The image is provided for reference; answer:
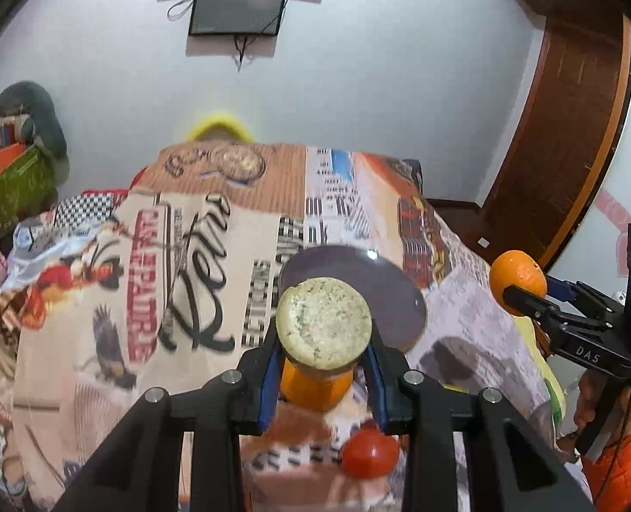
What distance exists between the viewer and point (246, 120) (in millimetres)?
1154

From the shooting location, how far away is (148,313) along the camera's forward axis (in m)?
0.256

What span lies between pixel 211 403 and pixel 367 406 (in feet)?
0.706

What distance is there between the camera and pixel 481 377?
266 mm

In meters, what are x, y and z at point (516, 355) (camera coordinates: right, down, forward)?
(0.302, 0.150, 0.295)

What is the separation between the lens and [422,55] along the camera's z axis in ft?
3.585

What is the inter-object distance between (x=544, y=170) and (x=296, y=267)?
2.076 m

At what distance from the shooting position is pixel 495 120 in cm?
149.4

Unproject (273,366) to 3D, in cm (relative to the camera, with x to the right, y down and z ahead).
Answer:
(-1.5, 3.8, 8.6)

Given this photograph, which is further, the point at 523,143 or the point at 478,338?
the point at 523,143

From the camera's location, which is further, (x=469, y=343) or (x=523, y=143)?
(x=523, y=143)

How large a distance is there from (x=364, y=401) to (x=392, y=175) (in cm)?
52.4

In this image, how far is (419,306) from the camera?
0.330 m

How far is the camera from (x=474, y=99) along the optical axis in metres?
1.346

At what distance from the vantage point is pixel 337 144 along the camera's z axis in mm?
1386

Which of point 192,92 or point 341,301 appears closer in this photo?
point 341,301

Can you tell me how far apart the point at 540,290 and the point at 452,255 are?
0.293 meters

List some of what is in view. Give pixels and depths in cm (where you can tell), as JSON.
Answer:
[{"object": "wooden door", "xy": [574, 154]}, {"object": "tomato", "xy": [369, 454], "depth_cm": 15.9}]
